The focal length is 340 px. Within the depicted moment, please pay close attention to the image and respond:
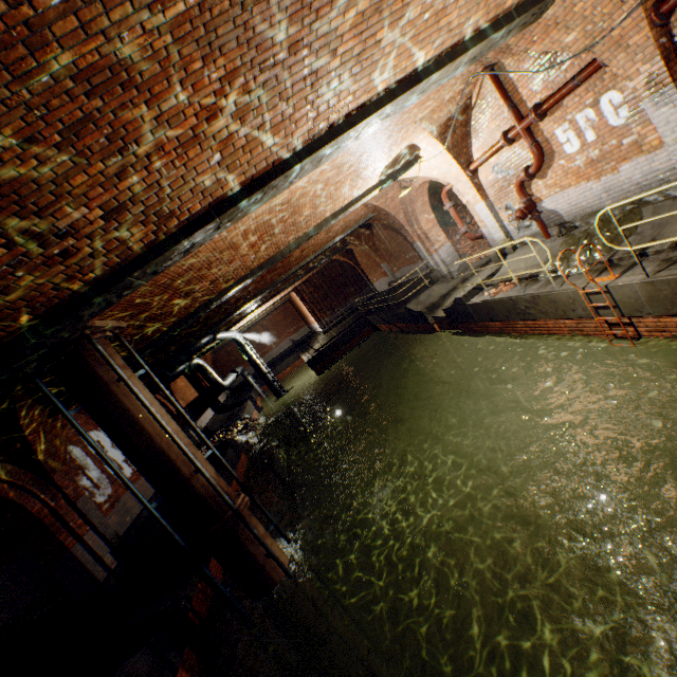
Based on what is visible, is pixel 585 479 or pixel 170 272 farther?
pixel 585 479

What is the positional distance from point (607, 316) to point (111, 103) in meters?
7.87

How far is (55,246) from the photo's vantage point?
3.18 metres

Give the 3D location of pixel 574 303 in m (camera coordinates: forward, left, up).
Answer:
(6.82, -4.77, 0.71)

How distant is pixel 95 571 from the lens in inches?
320

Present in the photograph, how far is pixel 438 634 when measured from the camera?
8.10 metres

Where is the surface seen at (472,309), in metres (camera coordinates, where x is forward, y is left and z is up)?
(10.38, -4.10, 0.89)

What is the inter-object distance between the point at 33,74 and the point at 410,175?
34.7ft

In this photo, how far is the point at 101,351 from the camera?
18.9 feet

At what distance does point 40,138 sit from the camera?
90.6 inches

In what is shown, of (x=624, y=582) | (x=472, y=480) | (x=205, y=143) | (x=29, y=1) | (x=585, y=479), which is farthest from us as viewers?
(x=472, y=480)

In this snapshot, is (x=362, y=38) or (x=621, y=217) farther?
(x=621, y=217)

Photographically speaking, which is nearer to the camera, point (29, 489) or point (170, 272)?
point (170, 272)

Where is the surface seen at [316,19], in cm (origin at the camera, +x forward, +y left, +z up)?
(293, 19, 276)

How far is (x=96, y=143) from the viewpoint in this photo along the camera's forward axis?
2604 millimetres

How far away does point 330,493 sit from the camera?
16.3 metres

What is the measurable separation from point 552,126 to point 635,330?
15.4 ft

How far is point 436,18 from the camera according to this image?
3.90m

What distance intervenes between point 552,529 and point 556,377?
379 cm

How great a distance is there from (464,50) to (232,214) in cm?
389

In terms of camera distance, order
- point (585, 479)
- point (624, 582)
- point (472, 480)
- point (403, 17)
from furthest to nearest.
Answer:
point (472, 480) → point (585, 479) → point (624, 582) → point (403, 17)

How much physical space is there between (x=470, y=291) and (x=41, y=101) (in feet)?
33.6

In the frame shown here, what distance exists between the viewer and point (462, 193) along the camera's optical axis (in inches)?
417
